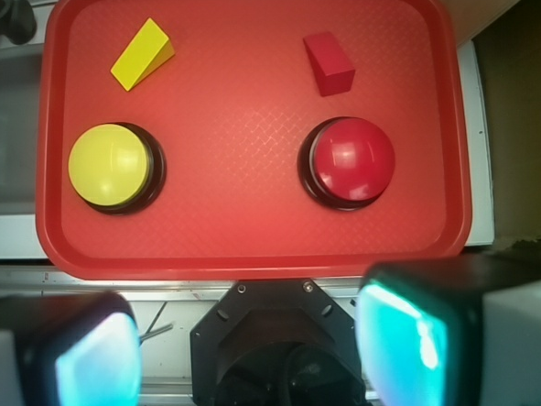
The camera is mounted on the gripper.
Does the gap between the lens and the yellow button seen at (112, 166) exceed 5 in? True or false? true
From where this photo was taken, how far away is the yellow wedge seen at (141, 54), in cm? 27.6
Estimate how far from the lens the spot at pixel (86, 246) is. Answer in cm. 27.8
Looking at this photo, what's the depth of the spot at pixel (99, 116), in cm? 28.6
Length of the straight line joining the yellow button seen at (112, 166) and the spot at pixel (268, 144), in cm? 14.5
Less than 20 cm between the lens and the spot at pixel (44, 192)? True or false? false
